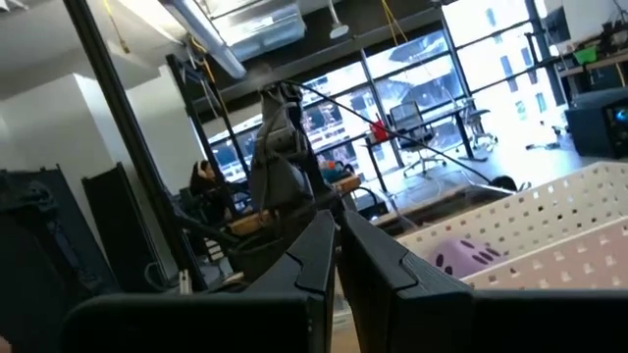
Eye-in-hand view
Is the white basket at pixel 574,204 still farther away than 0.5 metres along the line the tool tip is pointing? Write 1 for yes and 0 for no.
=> 0
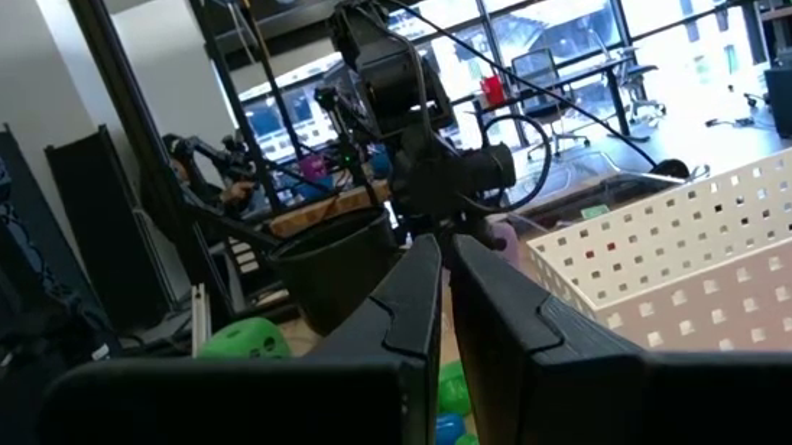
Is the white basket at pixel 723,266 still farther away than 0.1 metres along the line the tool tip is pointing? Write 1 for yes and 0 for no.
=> 1
